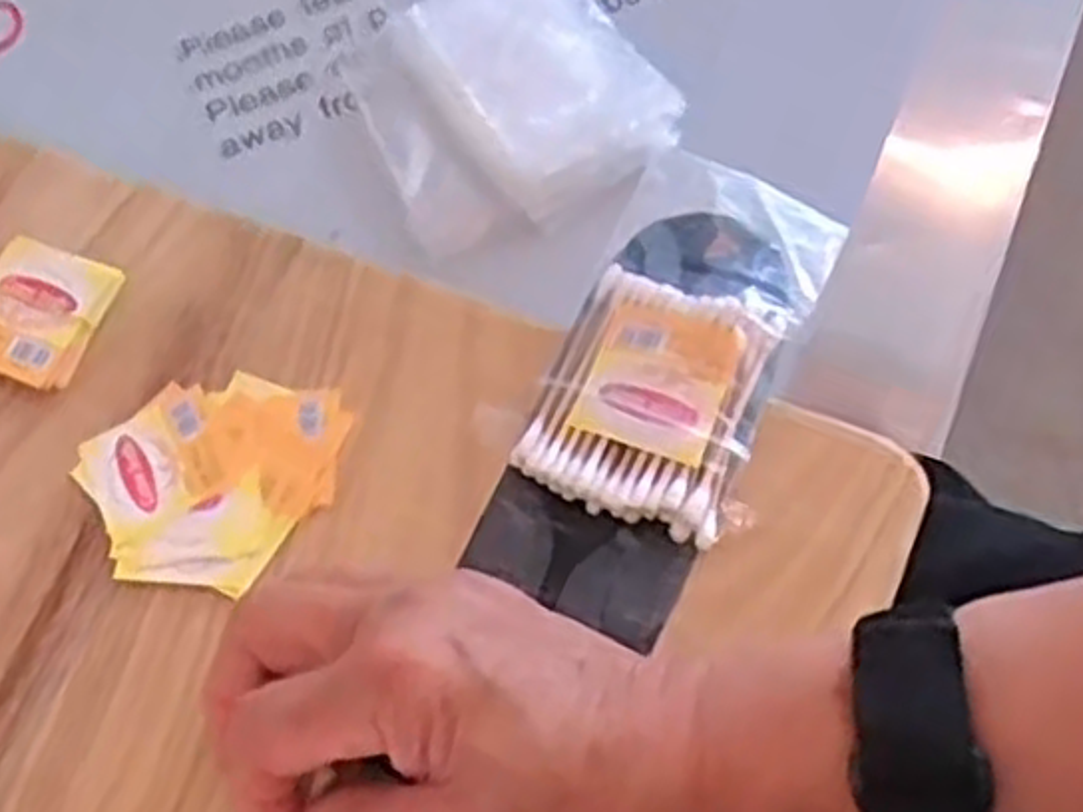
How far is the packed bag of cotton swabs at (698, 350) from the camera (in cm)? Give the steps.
Endpoints: (749, 177), (592, 515)
True size ≈ 11.2 cm
Size in pixels = sqrt((749 - 592)^2 + (515 - 177)^2) = 373 px
Focal length ≈ 1300 px
Distance = focal length * true size / size in pixels = 1300 * 11.2 / 373 = 39.0 cm
